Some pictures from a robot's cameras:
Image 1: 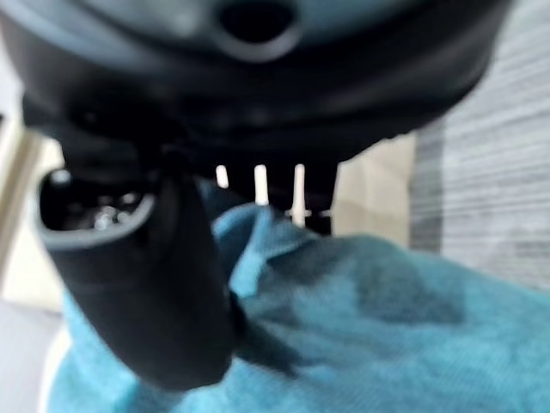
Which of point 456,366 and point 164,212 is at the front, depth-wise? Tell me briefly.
Point 164,212 is nearer the lens.
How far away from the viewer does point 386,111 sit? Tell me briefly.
Somewhere near 5.5 cm.
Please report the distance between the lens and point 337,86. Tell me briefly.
Around 4.7 cm.
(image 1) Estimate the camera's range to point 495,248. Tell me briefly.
46.2 cm, roughly.
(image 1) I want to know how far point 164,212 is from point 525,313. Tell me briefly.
It's about 15.6 cm.
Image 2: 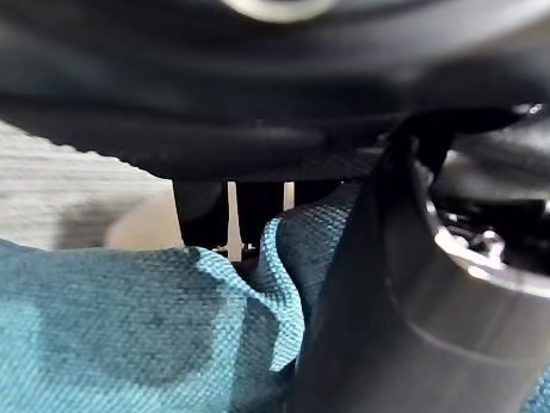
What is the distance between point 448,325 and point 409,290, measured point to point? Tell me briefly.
1.0 cm
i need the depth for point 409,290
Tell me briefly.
The depth is 7.1 cm.
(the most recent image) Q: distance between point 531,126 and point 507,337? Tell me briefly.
About 3.9 cm apart.
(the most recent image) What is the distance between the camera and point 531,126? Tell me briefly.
6.3 cm, roughly.
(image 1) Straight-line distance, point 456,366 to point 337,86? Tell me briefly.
It's about 11.6 cm.
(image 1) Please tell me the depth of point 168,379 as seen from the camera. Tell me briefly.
Close to 8.3 cm.
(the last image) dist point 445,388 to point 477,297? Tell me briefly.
Around 2.5 cm.
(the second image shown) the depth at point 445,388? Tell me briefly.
7.4 cm or so.
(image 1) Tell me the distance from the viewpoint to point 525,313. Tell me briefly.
Point 525,313 sits about 11.5 cm away.
